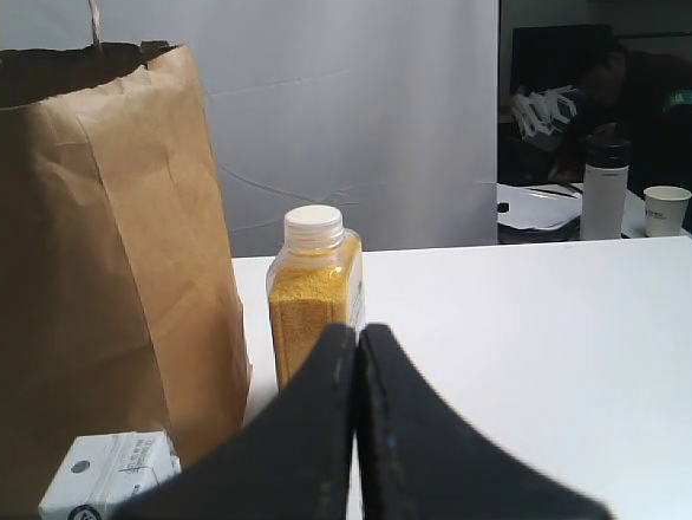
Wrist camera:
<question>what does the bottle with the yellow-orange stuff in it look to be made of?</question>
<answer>Clear plastic</answer>
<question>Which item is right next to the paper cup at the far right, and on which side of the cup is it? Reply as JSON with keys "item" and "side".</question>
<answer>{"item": "tumbler with a dark lid", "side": "left"}</answer>
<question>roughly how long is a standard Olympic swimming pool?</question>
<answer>50 metres</answer>
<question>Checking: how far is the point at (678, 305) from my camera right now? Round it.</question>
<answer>56 cm.</answer>
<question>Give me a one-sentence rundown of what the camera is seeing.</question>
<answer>A white tabletop with a tall brown bag, a clear bottle of yellow-orange contents and a small white box, with dark gripper fingers in front and a person and some drinkware in the background.</answer>
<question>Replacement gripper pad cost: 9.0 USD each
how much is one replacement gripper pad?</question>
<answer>9.0 USD</answer>
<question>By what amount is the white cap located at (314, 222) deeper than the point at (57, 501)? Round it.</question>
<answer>Approximately 12 cm.</answer>
